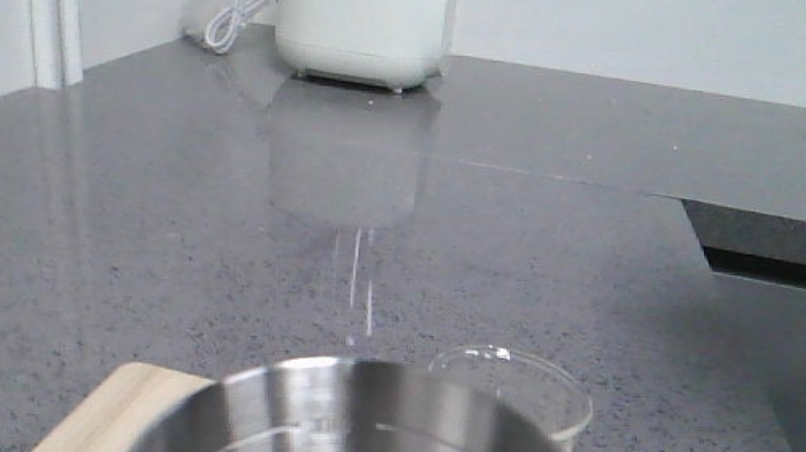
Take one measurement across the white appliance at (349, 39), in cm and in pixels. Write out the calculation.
Physical size ≈ 20.7 cm
Edges: (276, 39), (449, 39)
Size in pixels = 449 - 276 = 173 px
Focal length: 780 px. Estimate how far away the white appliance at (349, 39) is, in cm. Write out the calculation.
Distance from the camera = focal length × physical size / size in pixels = 780 × 20.7 / 173 = 93.3 cm
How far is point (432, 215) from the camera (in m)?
0.600
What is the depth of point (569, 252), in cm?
56.6
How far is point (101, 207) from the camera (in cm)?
53.8
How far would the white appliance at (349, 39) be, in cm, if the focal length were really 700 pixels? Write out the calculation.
Distance from the camera = focal length × physical size / size in pixels = 700 × 20.7 / 173 = 83.8 cm
